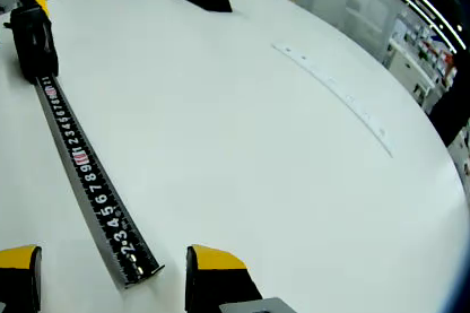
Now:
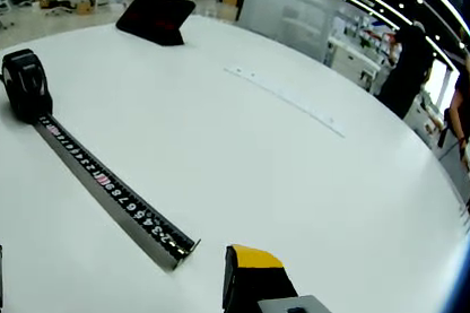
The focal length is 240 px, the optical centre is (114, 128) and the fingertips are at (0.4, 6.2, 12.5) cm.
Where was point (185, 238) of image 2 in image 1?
[150, 255]
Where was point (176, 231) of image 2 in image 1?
[142, 243]
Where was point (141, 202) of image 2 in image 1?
[114, 196]
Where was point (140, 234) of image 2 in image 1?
[100, 236]
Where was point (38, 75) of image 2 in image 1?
[41, 32]
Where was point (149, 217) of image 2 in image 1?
[117, 217]
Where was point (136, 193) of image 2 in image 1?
[111, 183]
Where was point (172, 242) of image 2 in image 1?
[133, 255]
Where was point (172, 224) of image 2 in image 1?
[139, 233]
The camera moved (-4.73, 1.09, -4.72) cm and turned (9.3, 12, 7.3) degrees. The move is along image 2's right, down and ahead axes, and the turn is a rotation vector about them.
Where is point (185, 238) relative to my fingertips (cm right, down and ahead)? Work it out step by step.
In image 1: (150, 255)
Lens distortion: noticeable, but triangulation still works here
Without the rotation = (150, 255) rotated by (-9.3, -12, -7.3) degrees = (120, 304)
Parallax in y = 304 - 238 = 66 px
Pixels from centre = 304 - 128 = 176 px
Depth = (focal length * move down - pixels from centre * move ahead) / parallax = (240 * 1.09 - 176 * (-4.72)) / 66 = (261.6 - (-830.72)) / 66 = 1092.32 / 66 = 16.6 cm
Right of the camera: about 5.5 cm
Down from the camera: about 8.5 cm
From the fingertips = (right, down, depth) - fingertips = (5.5, 8.5, 16.6) - (0.4, 6.2, 12.5) = (5.1, 2.3, 4.1) cm
Would closing now pinch that exact spot? no
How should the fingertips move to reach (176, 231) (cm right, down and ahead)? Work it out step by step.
In image 1: (142, 243)
Lens distortion: noticeable, but triangulation still works here
Without the rotation = (142, 243) rotated by (-9.3, -12, -7.3) degrees = (110, 292)
Parallax in x = 110 - 176 = -66 px
Pixels from centre = 110 - 114 = -4 px
Depth = (focal length * move right - pixels from centre * move ahead) / parallax = (240 * (-4.73) - (-4) * (-4.72)) / (-66) = (-1135.2 - 18.88) / (-66) = -1154.08 / (-66) = 17.5 cm
Right of the camera: about 5.0 cm
Down from the camera: about 8.2 cm
From the fingertips = (right, down, depth) - fingertips = (5.0, 8.2, 17.5) - (0.4, 6.2, 12.5) = (4.6, 2.0, 5.0) cm
Would closing now pinch that exact spot? no
